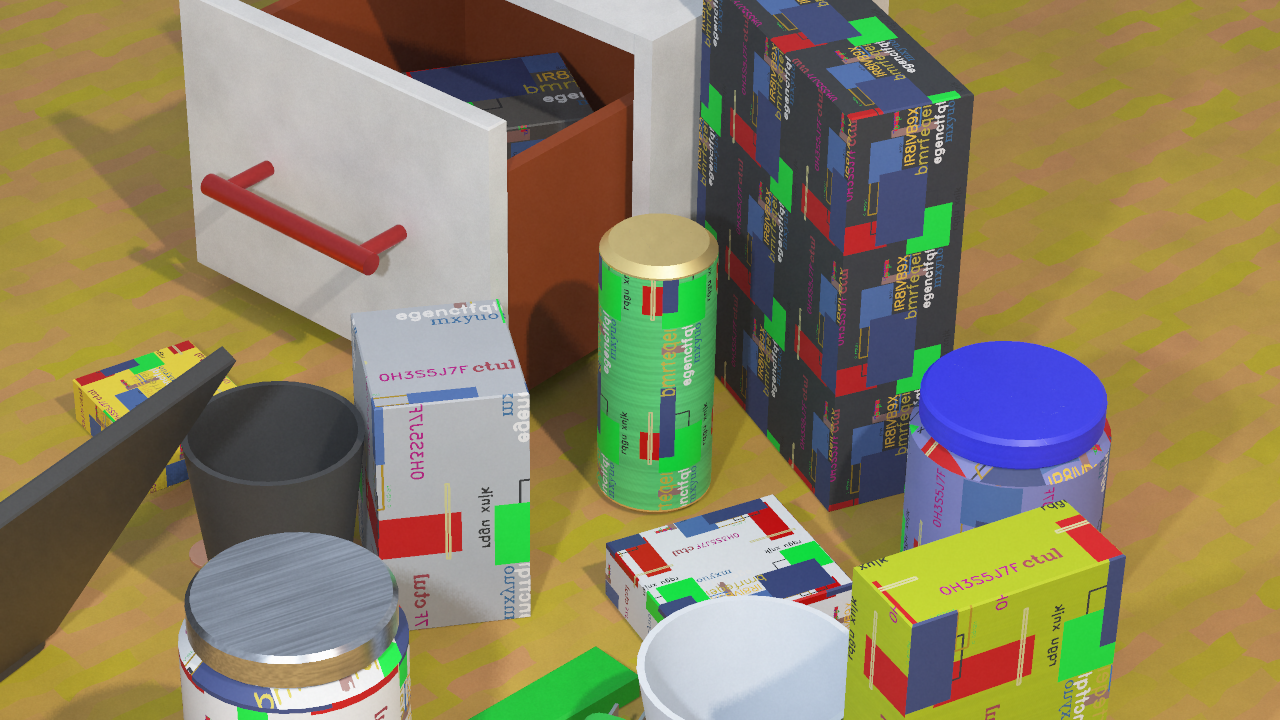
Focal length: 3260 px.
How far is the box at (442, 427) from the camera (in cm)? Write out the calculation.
Real span ≈ 14.0 cm
Opposite edges: (438, 305), (450, 625)
Apparent span = √((450 − 438)² + (625 − 305)²) = 320 px
Depth = focal length × real span ÷ apparent span = 3260 × 14.0 ÷ 320 = 142.6 cm
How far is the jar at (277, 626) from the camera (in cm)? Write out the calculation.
Real span ≈ 8.4 cm
Opposite edges: (181, 626), (408, 626)
Apparent span = 408 − 181 = 227 px
Depth = focal length × real span ÷ apparent span = 3260 × 8.4 ÷ 227 = 120.6 cm
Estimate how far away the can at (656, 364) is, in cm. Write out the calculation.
Real span ≈ 14.0 cm
Opposite edges: (654, 513), (659, 213)
Apparent span = √((659 − 654)² + (513 − 213)²) = 300 px
Depth = focal length × real span ÷ apparent span = 3260 × 14.0 ÷ 300 = 152.1 cm
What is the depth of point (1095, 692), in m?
1.22
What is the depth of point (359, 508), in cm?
146.8
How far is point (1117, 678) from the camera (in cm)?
140.4
